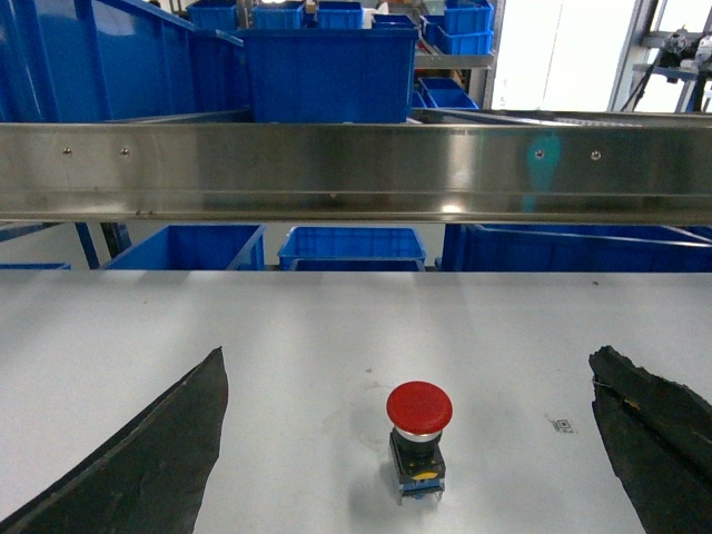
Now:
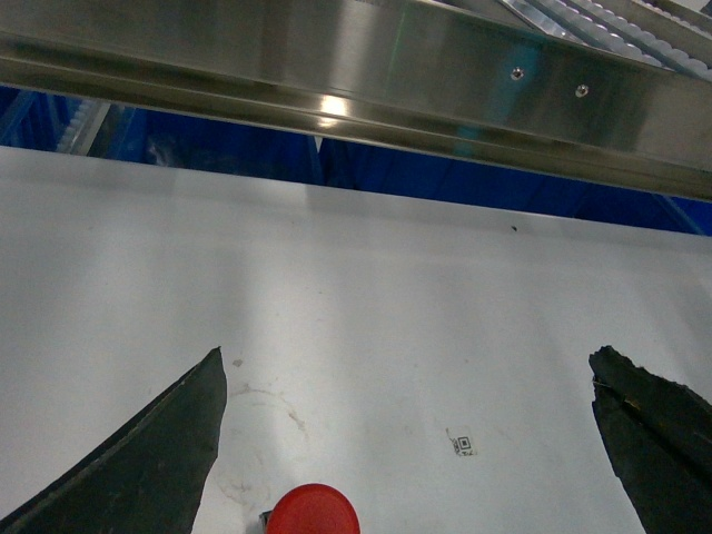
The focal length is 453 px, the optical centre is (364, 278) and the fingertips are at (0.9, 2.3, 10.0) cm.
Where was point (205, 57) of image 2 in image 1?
[336, 186]
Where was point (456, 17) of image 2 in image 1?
[492, 129]
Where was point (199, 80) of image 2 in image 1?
[334, 205]
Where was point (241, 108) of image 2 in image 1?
[366, 215]
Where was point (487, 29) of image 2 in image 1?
[512, 131]
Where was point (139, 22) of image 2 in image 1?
[289, 172]
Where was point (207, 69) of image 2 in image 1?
[338, 192]
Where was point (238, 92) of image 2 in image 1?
[362, 209]
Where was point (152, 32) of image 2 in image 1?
[298, 177]
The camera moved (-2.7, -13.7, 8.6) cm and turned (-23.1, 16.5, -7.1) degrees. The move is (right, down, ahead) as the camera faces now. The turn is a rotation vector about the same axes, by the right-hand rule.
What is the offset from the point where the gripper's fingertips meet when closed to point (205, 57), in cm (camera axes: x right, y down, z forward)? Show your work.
In image 1: (336, 186)
Lens distortion: small
With the camera's turn undone = (336, 186) rotated by (23.1, -16.5, 7.1) degrees = (206, -63)
Disparity in y = -63 − 57 = -120 px
Pixels from centre = -63 − 278 = -341 px
Depth = (focal length × move down − pixels from centre × move ahead) ÷ disparity = (453 × (-13.7) − (-341) × 8.6) ÷ (-120) = (-6206.1 − (-2932.6)) ÷ (-120) = -3273.5 ÷ (-120) = 27.3 cm
Right of the camera ≈ -9.7 cm
Down from the camera ≈ -13.5 cm
Offset = (right, down, depth) − fingertips = (-9.7, -13.5, 27.3) − (0.9, 2.3, 10.0) = (-10.6, -15.8, 17.3) cm
Between the fingers? no
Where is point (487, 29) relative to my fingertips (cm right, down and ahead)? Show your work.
In image 1: (512, 131)
Lens distortion: small
With the camera's turn undone = (512, 131) rotated by (23.1, -16.5, 7.1) degrees = (426, -81)
Disparity in y = -81 − 29 = -110 px
Pixels from centre = -81 − 278 = -359 px
Depth = (focal length × move down − pixels from centre × move ahead) ÷ disparity = (453 × (-13.7) − (-359) × 8.6) ÷ (-110) = (-6206.1 − (-3087.4)) ÷ (-110) = -3118.7 ÷ (-110) = 28.4 cm
Right of the camera ≈ 7.8 cm
Down from the camera ≈ -15.8 cm
Offset = (right, down, depth) − fingertips = (7.8, -15.8, 28.4) − (0.9, 2.3, 10.0) = (6.9, -18.1, 18.4) cm
Between the fingers? no
